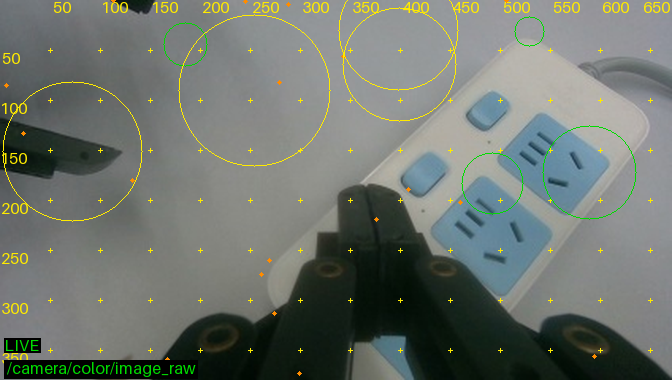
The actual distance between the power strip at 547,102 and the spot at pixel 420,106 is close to 5.7 centimeters.
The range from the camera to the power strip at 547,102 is 15.0 centimeters.
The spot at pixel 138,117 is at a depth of 17.4 centimeters.
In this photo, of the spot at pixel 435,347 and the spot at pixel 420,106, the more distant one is the spot at pixel 420,106.
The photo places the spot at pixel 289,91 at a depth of 18.1 centimeters.
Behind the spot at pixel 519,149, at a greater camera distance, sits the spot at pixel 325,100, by 3.8 centimeters.
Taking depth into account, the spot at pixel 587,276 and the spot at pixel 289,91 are 16.6 centimeters apart.
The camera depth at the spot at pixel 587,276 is 15.1 centimeters.
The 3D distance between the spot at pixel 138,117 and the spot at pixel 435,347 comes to 17.6 centimeters.
